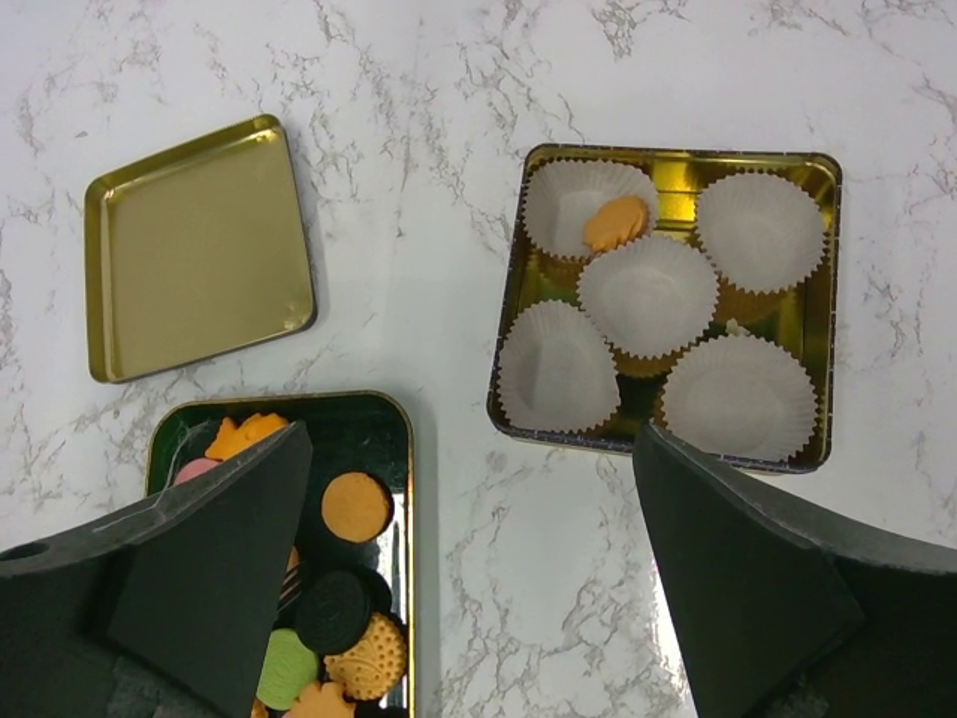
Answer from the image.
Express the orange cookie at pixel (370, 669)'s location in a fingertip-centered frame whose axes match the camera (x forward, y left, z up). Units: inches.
(7.2, 2.3, -6.1)
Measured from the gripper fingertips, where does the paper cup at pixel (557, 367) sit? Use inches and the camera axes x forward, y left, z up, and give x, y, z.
(7.4, -1.9, 0.7)
